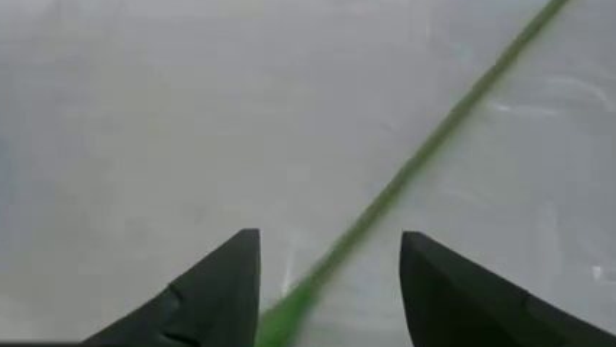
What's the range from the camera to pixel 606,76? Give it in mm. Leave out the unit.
178
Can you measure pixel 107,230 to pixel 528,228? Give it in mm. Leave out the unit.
149
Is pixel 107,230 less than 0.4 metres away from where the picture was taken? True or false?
true
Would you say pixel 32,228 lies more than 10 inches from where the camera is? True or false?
false
